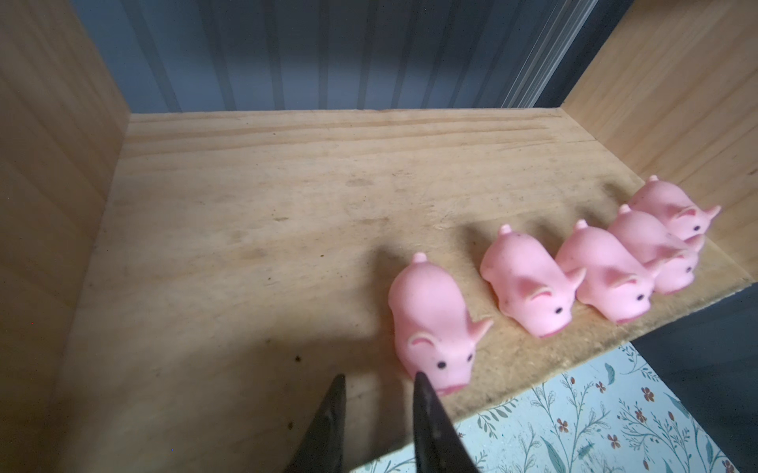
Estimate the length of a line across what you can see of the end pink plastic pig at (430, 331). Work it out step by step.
Physical span ≈ 3.5 cm
Opposite edges: (403, 365), (461, 294)
Span in pixels = √((461 − 403)² + (365 − 294)²) = 92 px
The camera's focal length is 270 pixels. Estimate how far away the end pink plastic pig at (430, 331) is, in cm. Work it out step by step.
Depth = focal length × physical span / span in pixels = 270 × 3.5 / 92 = 10.3 cm
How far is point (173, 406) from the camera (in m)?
0.089
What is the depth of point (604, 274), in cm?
13.0
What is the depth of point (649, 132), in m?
0.220
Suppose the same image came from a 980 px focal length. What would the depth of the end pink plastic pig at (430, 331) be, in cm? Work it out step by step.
Depth = focal length × physical span / span in pixels = 980 × 3.5 / 92 = 37.3 cm
